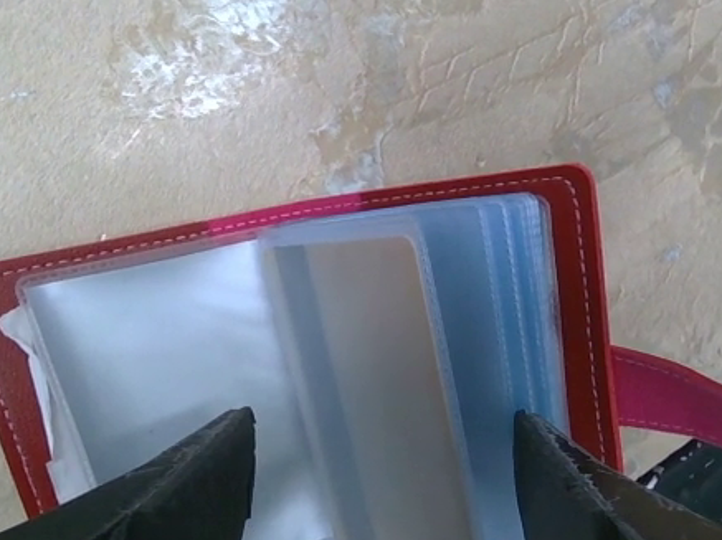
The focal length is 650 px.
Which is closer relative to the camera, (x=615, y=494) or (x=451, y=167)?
(x=615, y=494)

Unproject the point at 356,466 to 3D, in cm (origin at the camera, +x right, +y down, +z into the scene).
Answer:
(-0.1, 5.1, 16.5)

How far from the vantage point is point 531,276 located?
5.33 inches

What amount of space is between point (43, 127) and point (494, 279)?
10.9 cm

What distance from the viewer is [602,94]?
20.1cm

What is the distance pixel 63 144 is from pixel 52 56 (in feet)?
0.064

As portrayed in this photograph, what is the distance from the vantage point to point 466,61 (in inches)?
7.32

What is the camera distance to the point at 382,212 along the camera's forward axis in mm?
165

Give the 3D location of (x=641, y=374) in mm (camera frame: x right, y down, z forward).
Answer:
(59, 22, 130)

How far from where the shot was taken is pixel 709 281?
22.2cm

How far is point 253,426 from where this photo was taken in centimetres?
15.3

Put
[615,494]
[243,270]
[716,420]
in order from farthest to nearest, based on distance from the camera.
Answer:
1. [243,270]
2. [716,420]
3. [615,494]

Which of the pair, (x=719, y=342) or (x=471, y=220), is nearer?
(x=471, y=220)

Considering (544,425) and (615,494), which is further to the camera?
(544,425)

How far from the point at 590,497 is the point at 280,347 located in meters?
0.098

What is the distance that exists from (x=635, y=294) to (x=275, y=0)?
144 mm

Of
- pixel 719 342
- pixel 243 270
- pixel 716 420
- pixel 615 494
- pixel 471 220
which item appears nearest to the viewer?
pixel 615 494

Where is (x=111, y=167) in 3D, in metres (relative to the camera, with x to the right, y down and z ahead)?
(-0.059, -0.024, 0.162)

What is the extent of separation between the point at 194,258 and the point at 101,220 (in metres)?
0.024

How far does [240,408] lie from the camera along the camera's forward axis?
0.502 feet

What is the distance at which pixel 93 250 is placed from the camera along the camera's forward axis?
0.528ft

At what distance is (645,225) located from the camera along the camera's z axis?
0.691 ft

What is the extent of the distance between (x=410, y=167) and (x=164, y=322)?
0.078 meters
